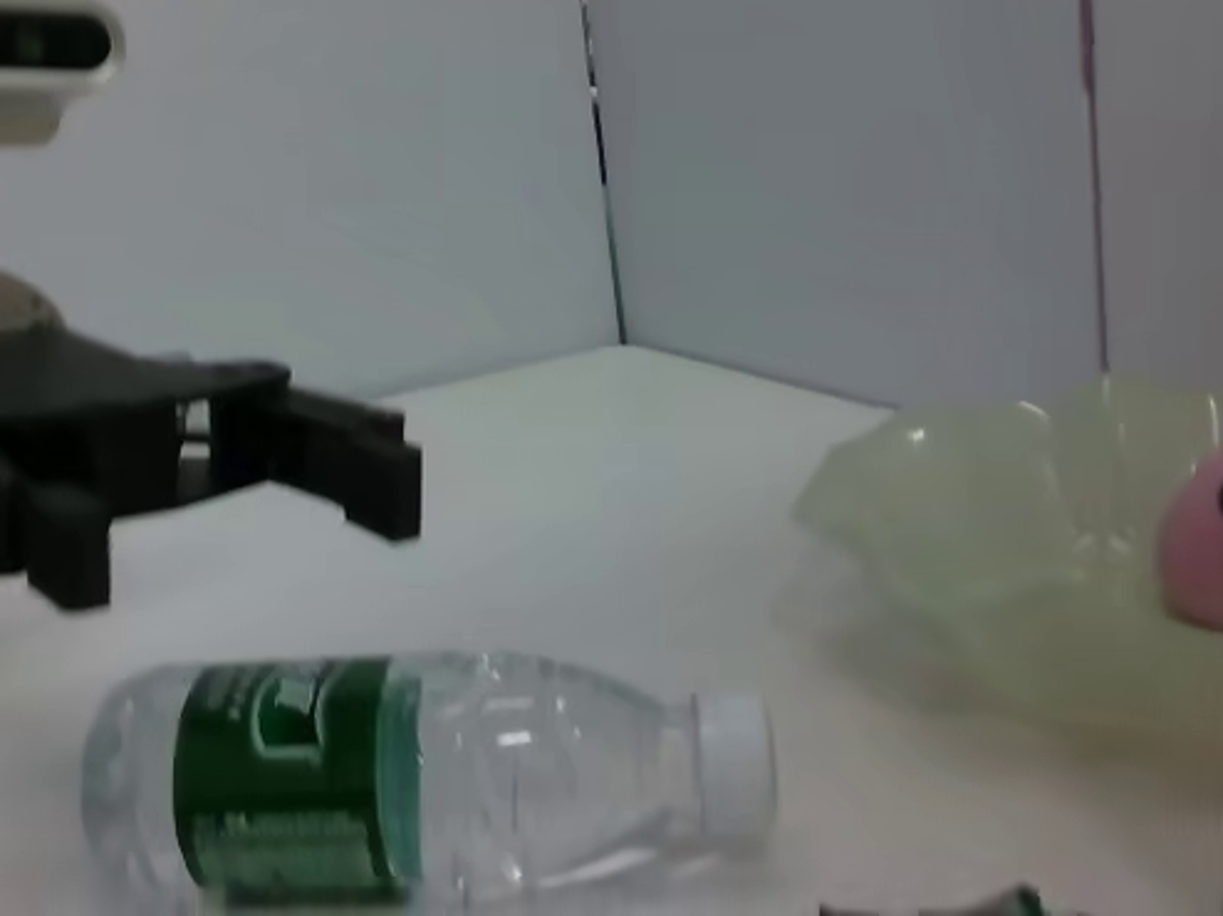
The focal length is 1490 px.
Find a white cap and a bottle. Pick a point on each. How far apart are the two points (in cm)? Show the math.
White cap: pixel (736, 768), depth ≈ 36.9 cm
Bottle: pixel (446, 781), depth ≈ 36.9 cm
Offset in the image plane ≈ 7.1 cm
Depth offset = 36.9 - 36.9 = 0.0 cm
Distance = sqrt(offset in the image plane^2 + depth offset^2) = sqrt(7.1^2 + 0.0^2) = 7.1 cm
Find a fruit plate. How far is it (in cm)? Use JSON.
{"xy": [1001, 521], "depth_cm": 54.8}
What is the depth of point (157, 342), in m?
0.88
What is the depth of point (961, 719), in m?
0.45
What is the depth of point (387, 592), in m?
0.61
